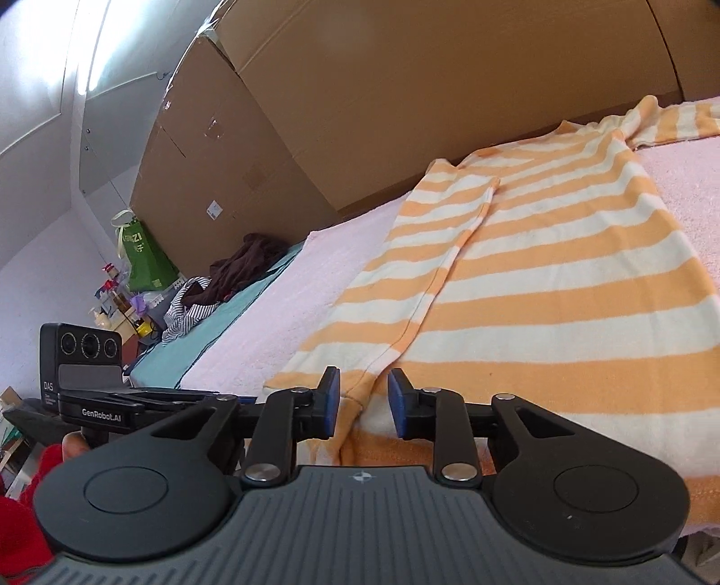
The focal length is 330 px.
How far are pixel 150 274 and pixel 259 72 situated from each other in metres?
1.041

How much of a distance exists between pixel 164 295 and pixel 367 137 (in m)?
1.133

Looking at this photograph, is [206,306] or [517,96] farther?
[206,306]

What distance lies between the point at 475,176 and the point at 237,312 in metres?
0.445

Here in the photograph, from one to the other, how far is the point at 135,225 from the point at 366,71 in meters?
1.171

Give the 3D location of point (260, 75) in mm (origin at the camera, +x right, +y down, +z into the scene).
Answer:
(-182, -384, 474)

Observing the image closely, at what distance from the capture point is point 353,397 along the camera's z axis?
15.2 cm

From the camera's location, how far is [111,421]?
13.5 centimetres

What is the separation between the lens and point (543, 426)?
0.071 meters

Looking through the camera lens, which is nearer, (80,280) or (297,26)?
(297,26)

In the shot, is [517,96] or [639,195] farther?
[517,96]

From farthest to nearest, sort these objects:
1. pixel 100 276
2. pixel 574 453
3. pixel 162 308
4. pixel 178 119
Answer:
pixel 100 276, pixel 162 308, pixel 178 119, pixel 574 453

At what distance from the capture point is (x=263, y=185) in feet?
2.278

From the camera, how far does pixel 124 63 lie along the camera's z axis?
3.192 feet

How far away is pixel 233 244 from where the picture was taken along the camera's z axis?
0.900 metres

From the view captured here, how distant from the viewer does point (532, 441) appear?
0.062m

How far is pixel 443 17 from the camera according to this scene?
312 mm

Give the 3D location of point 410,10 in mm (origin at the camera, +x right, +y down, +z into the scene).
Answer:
(60, -376, 320)

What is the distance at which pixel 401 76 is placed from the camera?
39.7 cm

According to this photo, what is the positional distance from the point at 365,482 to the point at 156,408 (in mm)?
148

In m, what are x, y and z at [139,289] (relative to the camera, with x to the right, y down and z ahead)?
(-0.987, -0.029, 1.231)

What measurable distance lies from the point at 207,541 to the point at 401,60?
503mm

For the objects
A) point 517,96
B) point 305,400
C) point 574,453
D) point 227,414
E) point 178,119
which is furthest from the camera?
point 178,119
